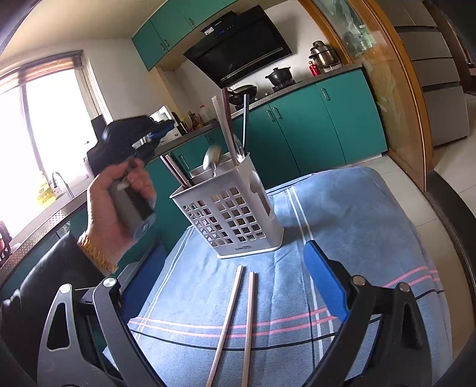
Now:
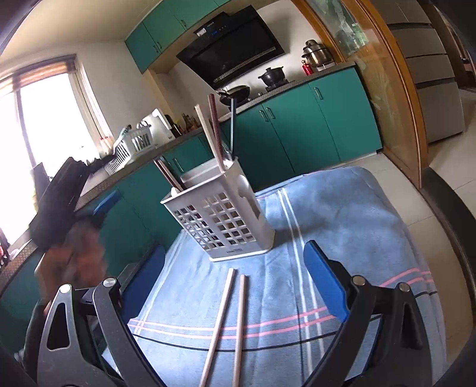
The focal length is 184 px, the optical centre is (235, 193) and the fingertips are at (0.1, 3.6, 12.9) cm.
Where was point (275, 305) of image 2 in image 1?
[285, 303]
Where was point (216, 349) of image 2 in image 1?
[224, 348]
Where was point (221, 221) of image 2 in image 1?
[232, 217]
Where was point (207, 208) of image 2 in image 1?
[218, 203]
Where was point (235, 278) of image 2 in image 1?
[244, 275]
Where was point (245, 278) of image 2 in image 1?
[254, 275]
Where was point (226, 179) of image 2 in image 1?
[239, 174]
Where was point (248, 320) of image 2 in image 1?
[258, 318]
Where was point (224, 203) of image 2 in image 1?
[236, 198]
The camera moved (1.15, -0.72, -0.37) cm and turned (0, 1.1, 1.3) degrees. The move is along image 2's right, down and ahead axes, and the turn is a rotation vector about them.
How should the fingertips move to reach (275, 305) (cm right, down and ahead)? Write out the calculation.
In image 1: (285, 303)
Lens distortion: too large to triangulate
Estimated depth ≈ 20.0 cm
Right of the camera ≈ 5.1 cm
Down from the camera ≈ 14.5 cm
From the fingertips = (right, down, depth) - fingertips = (5.1, 14.5, 20.0) - (0.1, 3.6, 12.9) = (5.0, 10.9, 7.1) cm
Would the fingertips close on that exact spot? no
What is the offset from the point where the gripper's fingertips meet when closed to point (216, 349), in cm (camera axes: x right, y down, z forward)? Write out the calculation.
In image 1: (224, 348)
Lens distortion: too large to triangulate
Estimated depth ≈ 17.1 cm
Right of the camera ≈ -2.4 cm
Down from the camera ≈ 20.1 cm
From the fingertips = (right, down, depth) - fingertips = (-2.4, 20.1, 17.1) - (0.1, 3.6, 12.9) = (-2.5, 16.5, 4.2) cm
Would the fingertips close on that exact spot? no
